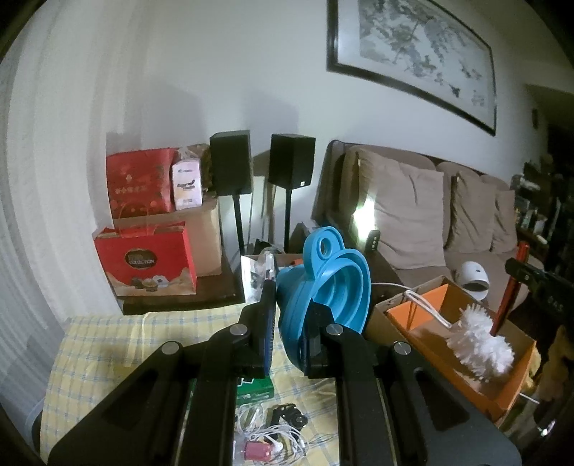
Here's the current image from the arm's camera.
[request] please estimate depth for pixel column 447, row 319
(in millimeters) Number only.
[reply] 408
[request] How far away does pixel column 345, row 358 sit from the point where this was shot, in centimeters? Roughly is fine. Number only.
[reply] 6
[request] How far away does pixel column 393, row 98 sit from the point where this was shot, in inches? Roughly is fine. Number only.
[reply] 38
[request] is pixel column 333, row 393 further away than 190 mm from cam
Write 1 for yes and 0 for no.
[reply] 1
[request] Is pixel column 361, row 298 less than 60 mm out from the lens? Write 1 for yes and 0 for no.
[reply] 0
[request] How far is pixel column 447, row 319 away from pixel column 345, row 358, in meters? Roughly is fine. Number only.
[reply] 0.55
